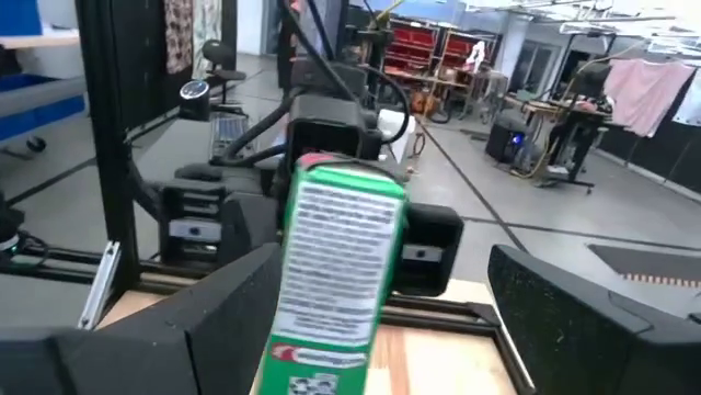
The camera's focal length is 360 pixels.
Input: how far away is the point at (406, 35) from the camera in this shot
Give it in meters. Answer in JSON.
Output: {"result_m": 5.48}
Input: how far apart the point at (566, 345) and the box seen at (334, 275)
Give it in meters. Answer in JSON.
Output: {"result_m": 0.07}
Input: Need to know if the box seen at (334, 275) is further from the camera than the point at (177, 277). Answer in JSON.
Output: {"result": false}
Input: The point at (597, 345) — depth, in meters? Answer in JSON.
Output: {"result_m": 0.07}
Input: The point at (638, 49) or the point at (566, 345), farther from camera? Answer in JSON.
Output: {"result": "point at (638, 49)"}
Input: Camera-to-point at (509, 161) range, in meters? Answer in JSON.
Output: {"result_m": 4.34}
